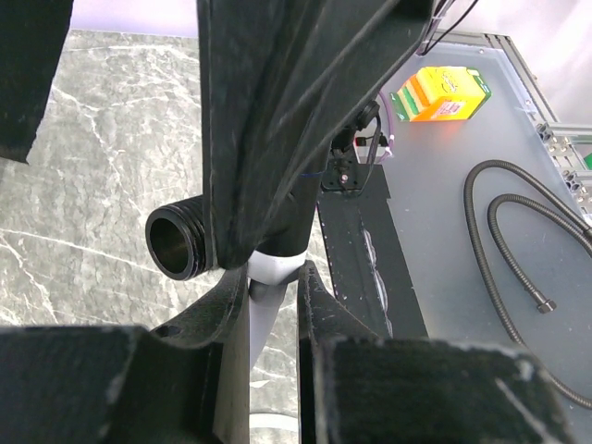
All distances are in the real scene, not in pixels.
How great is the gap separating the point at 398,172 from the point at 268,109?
57.5 centimetres

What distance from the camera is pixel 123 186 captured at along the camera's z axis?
0.503 metres

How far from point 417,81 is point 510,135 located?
0.230 m

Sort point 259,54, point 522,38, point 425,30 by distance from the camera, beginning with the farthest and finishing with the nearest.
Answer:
point 522,38
point 425,30
point 259,54

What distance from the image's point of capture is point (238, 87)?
0.208ft

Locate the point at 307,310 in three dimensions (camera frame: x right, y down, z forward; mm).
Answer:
(3, 22, 91)

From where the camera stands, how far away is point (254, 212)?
0.267 feet

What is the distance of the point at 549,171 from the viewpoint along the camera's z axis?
692 mm

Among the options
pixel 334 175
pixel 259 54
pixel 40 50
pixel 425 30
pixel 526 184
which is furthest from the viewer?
pixel 526 184

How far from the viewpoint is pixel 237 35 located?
5.9 centimetres

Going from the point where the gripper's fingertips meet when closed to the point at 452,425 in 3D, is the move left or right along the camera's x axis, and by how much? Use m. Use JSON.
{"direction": "right", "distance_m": 0.019}

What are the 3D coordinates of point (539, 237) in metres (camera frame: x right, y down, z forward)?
(0.415, 0.022, 0.608)

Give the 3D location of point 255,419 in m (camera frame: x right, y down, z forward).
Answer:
(-0.008, 0.040, 0.073)

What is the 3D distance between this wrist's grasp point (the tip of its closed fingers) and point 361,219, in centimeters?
41.7

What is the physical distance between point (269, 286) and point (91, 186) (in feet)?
1.558

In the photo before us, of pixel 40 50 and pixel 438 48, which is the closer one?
pixel 40 50

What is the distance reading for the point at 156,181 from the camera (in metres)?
0.516

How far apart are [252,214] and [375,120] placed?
610mm

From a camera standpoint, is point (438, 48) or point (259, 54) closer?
point (259, 54)

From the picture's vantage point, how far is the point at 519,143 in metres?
0.710

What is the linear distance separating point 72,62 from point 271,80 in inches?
26.60

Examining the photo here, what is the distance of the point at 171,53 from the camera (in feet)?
2.092

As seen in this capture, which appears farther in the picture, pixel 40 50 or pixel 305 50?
pixel 40 50

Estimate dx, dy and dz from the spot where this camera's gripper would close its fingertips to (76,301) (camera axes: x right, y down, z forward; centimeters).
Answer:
(-25.2, 7.3, 27.5)

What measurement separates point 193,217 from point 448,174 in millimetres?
620

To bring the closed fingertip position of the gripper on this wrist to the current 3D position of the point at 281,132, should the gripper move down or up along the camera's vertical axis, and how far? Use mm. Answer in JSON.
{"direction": "up", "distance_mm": 37}

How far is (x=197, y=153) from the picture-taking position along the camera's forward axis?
0.552 m
